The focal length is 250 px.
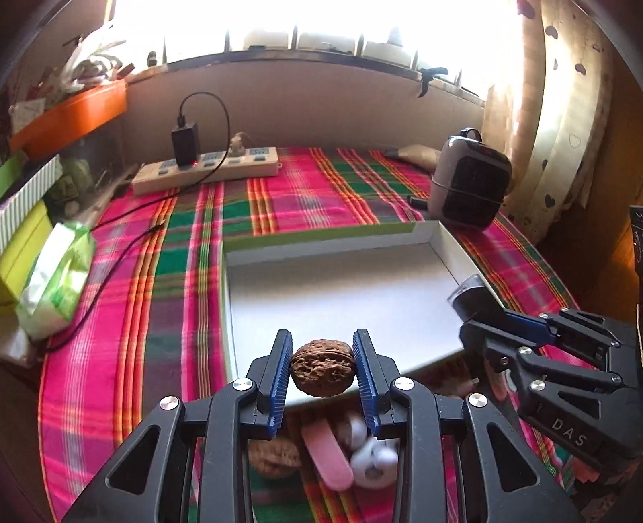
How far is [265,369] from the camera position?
8.8cm

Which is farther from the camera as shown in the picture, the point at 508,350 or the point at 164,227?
the point at 164,227

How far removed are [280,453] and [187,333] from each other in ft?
0.404

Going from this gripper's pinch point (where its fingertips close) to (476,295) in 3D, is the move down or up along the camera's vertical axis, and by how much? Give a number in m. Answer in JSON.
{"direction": "up", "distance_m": 0.021}

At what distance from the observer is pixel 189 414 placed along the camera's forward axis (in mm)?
66

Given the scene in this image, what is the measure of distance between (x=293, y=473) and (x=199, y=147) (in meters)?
0.457

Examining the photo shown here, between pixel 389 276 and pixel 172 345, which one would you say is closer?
pixel 172 345

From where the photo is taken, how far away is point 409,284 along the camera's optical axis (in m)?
0.242

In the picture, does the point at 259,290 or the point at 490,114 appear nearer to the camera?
the point at 259,290

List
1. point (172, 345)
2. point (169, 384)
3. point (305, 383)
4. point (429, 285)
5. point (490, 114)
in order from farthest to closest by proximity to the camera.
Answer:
point (490, 114) > point (429, 285) > point (172, 345) > point (169, 384) > point (305, 383)

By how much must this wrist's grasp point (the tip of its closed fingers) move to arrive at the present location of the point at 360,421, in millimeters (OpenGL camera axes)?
(24, -55, 0)

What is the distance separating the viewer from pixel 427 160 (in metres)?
0.454

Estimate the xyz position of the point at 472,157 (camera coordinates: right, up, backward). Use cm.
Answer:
(19.3, 14.9, -24.8)

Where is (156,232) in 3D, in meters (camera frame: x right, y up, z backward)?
(-0.208, 0.052, -0.259)

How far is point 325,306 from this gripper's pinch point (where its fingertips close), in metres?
0.084

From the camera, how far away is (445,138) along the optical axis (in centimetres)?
53.3

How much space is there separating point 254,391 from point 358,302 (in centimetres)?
15.6

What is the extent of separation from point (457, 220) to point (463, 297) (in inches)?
8.81

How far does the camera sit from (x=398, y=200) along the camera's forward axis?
366 mm

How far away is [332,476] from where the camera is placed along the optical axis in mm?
108

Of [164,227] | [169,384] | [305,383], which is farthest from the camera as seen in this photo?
[164,227]

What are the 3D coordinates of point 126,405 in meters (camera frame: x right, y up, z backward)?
(-0.153, -0.103, -0.128)

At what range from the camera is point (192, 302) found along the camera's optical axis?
0.664ft

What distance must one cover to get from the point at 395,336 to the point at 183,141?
1.302 ft

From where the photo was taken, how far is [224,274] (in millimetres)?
198

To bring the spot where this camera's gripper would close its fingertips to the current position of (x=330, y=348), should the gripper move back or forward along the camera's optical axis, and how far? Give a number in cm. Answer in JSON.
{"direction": "back", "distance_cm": 2.3}

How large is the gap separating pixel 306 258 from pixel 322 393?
163 millimetres
